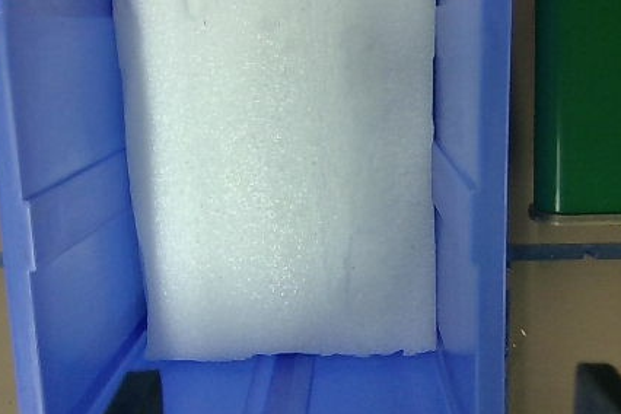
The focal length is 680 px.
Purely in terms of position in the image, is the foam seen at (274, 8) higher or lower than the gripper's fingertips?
Higher.
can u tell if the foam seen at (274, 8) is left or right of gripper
Left.
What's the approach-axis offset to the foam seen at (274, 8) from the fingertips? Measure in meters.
0.212 m.
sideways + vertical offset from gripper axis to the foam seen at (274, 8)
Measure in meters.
Left: 0.033 m / up: 0.105 m.
